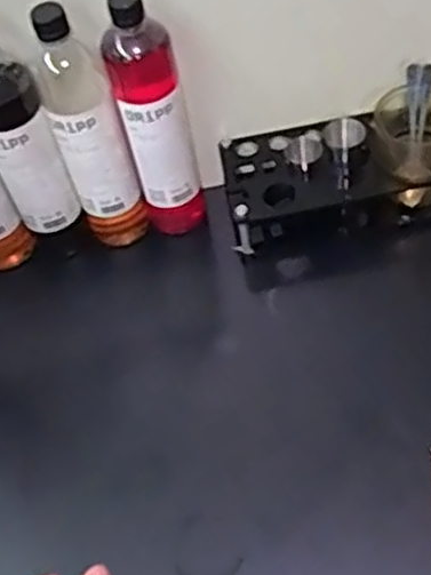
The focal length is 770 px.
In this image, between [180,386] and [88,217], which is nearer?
[180,386]

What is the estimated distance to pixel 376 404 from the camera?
2.363 ft

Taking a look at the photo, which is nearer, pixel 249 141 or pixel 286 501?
pixel 286 501

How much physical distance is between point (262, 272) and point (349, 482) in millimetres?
248

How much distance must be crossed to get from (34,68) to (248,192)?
24.6cm

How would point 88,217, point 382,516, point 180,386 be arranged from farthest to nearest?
point 88,217, point 180,386, point 382,516

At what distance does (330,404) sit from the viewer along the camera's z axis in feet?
2.387

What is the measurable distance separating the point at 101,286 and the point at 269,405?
0.779ft

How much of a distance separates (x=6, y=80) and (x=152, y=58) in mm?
135

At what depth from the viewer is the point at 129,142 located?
764mm

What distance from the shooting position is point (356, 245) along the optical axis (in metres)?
0.836

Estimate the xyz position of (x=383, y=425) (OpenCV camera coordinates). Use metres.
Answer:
(0.155, 0.127, 0.705)

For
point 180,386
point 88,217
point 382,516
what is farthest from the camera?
point 88,217

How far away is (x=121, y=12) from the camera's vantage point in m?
0.669

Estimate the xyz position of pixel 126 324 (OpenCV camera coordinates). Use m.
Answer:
(-0.091, 0.038, 0.804)

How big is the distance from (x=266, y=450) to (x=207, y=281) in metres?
0.204

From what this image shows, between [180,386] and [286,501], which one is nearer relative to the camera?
[286,501]

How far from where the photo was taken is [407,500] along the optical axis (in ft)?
2.166

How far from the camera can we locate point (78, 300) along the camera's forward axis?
33.08 inches

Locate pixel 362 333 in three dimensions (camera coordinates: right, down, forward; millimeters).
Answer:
(148, 46, 766)

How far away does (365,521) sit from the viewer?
655 millimetres

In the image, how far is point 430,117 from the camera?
2.707 feet

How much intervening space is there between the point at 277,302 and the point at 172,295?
111 mm
